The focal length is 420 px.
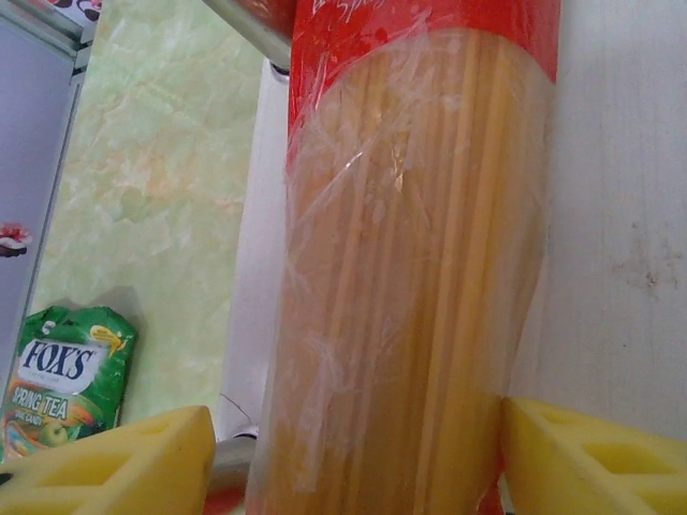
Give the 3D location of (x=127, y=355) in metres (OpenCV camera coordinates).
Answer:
(-0.143, 0.063, 0.270)

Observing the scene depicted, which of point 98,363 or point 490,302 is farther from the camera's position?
point 98,363

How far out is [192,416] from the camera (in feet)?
0.27

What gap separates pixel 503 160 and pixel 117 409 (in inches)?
11.07

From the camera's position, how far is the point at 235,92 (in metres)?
0.28

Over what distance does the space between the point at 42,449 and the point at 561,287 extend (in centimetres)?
31.2

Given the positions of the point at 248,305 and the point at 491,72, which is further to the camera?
the point at 248,305

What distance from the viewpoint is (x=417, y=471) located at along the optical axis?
0.264ft

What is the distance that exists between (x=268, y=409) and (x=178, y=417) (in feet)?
0.07

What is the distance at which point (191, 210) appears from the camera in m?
0.28

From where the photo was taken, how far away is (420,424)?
82mm

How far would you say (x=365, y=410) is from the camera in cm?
8.5

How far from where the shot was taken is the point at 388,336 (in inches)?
3.43

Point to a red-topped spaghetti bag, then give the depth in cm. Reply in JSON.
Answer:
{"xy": [408, 268], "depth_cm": 9.0}

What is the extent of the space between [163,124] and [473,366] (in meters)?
0.31

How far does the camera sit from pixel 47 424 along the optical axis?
0.27 meters

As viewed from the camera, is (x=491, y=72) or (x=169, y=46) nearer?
(x=491, y=72)

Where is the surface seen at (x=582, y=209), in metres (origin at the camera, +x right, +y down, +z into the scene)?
(0.061, -0.012, 0.107)
